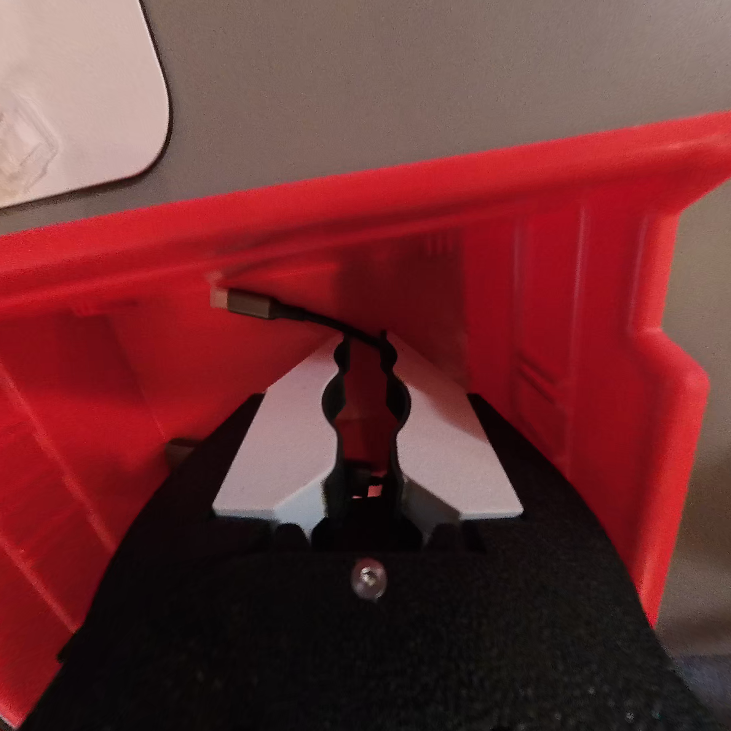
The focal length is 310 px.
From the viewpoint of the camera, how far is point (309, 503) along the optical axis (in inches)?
2.74

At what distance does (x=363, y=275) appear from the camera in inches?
5.73

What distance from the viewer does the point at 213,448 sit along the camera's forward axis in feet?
0.25

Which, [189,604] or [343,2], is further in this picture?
[343,2]

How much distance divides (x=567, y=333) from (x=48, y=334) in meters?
0.20

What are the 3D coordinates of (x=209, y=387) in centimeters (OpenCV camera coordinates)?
(-8.8, 1.2, 17.3)

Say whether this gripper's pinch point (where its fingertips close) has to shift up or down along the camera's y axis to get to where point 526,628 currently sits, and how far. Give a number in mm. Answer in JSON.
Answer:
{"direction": "down", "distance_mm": 53}

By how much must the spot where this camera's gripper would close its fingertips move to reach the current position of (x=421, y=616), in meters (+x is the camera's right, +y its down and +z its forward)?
(0.008, 0.053, -0.107)

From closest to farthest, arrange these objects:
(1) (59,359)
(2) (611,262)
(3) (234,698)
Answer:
(3) (234,698)
(2) (611,262)
(1) (59,359)

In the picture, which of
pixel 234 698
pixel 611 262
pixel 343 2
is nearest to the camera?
pixel 234 698

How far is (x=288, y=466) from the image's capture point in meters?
0.07

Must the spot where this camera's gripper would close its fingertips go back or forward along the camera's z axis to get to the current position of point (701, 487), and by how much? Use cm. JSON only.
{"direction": "forward", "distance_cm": 2.2}

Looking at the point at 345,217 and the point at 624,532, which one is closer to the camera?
the point at 345,217

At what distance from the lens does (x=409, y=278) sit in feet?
0.47

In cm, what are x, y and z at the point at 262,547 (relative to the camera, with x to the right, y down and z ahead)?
(-2.2, 3.8, 6.4)

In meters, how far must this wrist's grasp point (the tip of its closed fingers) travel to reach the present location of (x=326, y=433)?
0.08

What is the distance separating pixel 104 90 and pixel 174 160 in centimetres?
3.2

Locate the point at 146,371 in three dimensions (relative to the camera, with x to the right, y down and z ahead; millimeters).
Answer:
(-123, 4, 172)

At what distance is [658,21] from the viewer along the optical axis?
10.7cm

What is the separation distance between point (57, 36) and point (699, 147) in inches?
8.11

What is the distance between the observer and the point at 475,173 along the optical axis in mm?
44

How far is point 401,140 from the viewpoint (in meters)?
0.13

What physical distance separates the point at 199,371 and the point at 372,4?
17.4cm

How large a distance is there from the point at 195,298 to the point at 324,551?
151 millimetres

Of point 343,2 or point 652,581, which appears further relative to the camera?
point 343,2

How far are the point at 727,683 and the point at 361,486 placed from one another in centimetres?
33.5

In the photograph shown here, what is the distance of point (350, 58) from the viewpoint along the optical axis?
0.12 metres
